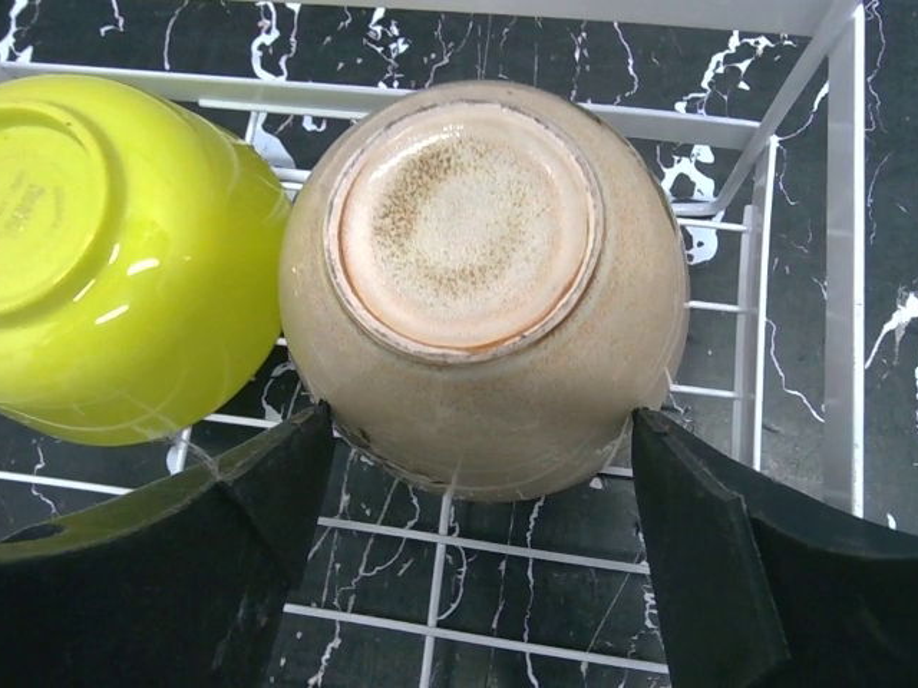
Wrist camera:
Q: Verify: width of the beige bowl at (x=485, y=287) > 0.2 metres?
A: No.
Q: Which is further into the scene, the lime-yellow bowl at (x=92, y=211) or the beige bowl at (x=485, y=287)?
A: the lime-yellow bowl
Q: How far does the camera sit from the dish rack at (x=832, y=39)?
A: Maybe 137 millimetres.
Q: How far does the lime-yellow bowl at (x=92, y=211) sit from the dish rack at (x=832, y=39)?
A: The distance is about 178 millimetres.
